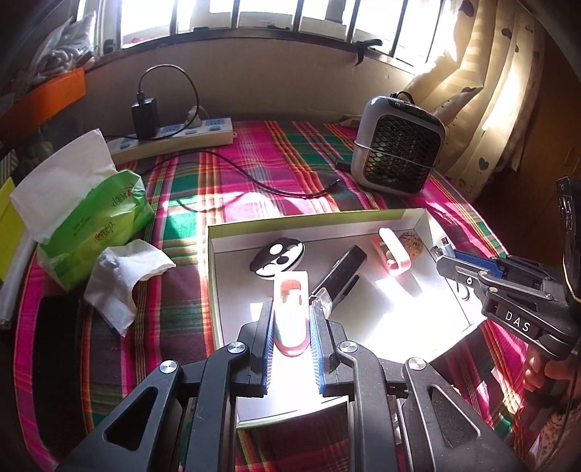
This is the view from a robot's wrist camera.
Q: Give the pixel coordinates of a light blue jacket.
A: I don't see any light blue jacket in this image.
Q: Locate a pink-and-white clip and estimate the distance from the camera (centimetres).
A: (290, 312), 10.8 cm
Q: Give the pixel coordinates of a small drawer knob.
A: I can't see the small drawer knob here.
Q: From the camera's viewpoint, is pixel (397, 313) closer in than pixel (114, 326)?
A: No.
Q: Verify: pixel (274, 325) has smaller depth from the camera than pixel (120, 232).
A: Yes.
